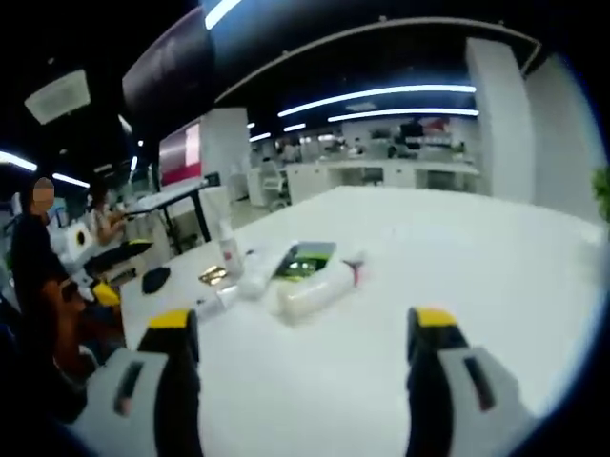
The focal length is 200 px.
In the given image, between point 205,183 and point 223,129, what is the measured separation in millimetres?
4494

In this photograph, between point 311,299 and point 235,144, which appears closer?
point 311,299

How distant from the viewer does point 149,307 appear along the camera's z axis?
296 millimetres

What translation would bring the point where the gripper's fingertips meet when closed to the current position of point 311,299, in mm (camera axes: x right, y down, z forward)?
(1, 51, 143)

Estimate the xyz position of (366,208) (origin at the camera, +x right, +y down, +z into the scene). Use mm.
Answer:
(237, -62, 713)

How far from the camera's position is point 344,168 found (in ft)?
9.764

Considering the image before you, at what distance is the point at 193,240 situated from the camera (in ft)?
6.351

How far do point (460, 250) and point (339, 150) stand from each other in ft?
15.235

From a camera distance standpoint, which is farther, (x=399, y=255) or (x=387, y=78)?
(x=387, y=78)

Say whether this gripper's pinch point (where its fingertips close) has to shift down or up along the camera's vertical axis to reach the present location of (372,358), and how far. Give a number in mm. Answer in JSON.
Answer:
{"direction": "down", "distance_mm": 101}

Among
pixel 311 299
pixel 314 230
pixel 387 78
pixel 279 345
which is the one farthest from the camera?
pixel 387 78

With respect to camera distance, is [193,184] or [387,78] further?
[387,78]

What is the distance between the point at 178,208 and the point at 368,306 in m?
1.966

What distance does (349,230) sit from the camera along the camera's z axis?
0.540 metres

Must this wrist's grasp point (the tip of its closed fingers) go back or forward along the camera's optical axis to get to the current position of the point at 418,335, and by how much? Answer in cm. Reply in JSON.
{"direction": "back", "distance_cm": 5.4}

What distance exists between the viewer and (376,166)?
2349mm

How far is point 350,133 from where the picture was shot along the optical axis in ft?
14.481

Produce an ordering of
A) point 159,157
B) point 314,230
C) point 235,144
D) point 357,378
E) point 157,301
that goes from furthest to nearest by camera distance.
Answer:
point 235,144 > point 159,157 > point 314,230 > point 157,301 > point 357,378

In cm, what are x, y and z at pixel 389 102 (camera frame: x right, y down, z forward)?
(211.2, -298.8, 385.6)

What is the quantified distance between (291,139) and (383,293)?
496.0 cm

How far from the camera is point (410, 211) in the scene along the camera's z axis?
620mm

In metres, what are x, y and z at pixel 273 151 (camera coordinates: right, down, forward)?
(-0.760, -1.882, 4.863)

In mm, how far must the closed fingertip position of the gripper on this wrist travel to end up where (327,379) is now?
124

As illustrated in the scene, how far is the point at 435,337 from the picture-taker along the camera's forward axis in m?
0.067

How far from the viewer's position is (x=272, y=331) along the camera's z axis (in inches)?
9.82

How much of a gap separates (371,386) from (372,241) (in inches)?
13.88

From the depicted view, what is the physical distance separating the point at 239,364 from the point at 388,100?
5.327 m
